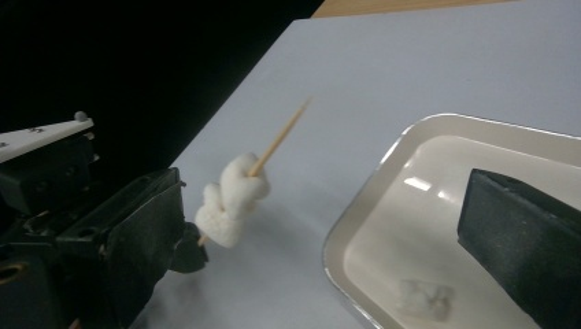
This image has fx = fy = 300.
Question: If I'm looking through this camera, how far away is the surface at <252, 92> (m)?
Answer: 0.476

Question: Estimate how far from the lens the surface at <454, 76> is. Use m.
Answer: 0.263

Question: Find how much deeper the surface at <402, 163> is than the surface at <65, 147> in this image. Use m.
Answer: 0.044

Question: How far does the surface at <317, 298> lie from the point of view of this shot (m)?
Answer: 0.223

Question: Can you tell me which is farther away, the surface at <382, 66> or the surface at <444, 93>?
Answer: surface at <382, 66>

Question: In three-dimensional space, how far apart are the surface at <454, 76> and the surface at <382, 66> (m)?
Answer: 0.082

